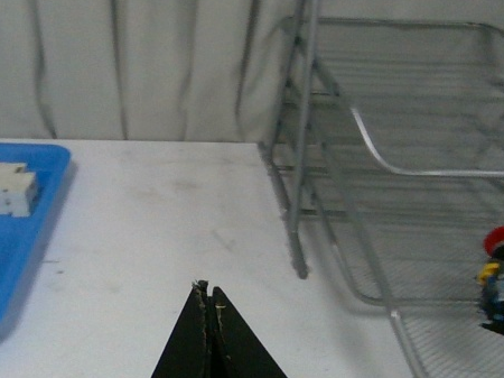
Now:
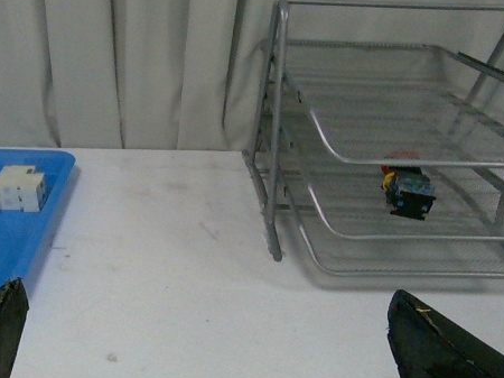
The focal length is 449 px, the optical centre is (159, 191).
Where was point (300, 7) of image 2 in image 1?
out of view
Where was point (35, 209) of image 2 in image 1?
[24, 213]
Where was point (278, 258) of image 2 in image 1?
[303, 275]
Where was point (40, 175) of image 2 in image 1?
[31, 175]
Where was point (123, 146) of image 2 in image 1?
[125, 137]
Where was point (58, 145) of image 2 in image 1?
[53, 136]
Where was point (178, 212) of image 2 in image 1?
[187, 217]
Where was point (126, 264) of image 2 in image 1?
[127, 282]
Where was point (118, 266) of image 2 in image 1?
[118, 285]
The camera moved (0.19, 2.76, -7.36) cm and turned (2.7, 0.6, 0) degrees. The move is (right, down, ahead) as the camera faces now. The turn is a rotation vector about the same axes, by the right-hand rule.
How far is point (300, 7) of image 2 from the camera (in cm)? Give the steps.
In image 1: out of view, so can't triangulate
Depth by eye ≈ 61.0 cm
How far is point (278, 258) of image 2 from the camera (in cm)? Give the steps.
In image 1: (303, 275)
Lens distortion: small
With the camera's turn undone = (303, 275) rotated by (-2.7, -0.6, 0) degrees = (299, 297)
Shift in y = 297 − 258 = 39 px
Pixels from centre = 297 − 191 = 106 px
Depth = (focal length × move down − pixels from centre × move ahead) / shift = (449 × 2.76 − 106 × (-7.36)) / 39 = (1239.24 − (-780.16)) / 39 = 2019.4 / 39 = 51.8 cm
